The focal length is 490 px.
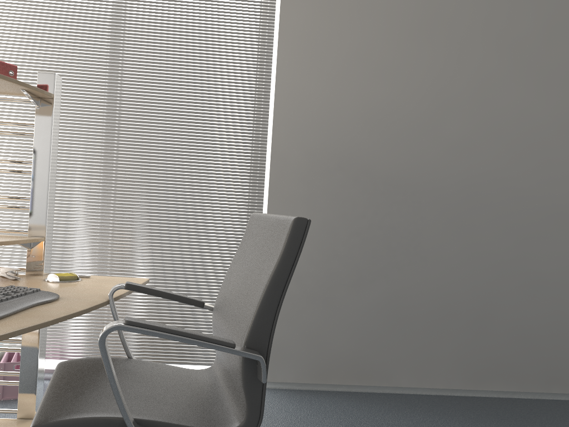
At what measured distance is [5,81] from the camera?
1.76 metres

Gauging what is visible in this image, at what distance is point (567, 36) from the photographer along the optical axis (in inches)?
120

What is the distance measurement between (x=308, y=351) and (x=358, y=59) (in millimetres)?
1789

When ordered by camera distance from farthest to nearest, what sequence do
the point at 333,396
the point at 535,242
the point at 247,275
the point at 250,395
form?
the point at 535,242 → the point at 333,396 → the point at 247,275 → the point at 250,395

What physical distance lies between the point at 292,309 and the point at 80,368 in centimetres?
162

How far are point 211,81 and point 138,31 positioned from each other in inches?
20.5

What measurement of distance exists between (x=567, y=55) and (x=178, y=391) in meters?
3.02

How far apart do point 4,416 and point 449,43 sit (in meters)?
3.15

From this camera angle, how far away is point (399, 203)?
9.84ft

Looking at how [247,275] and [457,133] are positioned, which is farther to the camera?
[457,133]

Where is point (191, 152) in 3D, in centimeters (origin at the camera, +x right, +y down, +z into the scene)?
(-56, -37, 298)

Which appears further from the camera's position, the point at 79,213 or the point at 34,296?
the point at 79,213

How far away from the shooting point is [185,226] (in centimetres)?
299

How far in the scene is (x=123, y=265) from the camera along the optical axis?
9.70ft

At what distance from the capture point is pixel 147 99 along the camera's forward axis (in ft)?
9.71

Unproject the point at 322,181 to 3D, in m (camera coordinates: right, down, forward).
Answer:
(0.23, -0.19, 2.97)

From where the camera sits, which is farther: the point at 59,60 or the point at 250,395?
the point at 59,60

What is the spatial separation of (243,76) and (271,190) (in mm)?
722

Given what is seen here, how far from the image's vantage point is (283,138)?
2948 millimetres

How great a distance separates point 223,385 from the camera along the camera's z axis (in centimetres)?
152

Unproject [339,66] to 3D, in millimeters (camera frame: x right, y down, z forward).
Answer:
(333, -882, 2967)

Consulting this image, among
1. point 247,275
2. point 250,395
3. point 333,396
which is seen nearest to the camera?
point 250,395

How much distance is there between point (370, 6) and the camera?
2976 mm
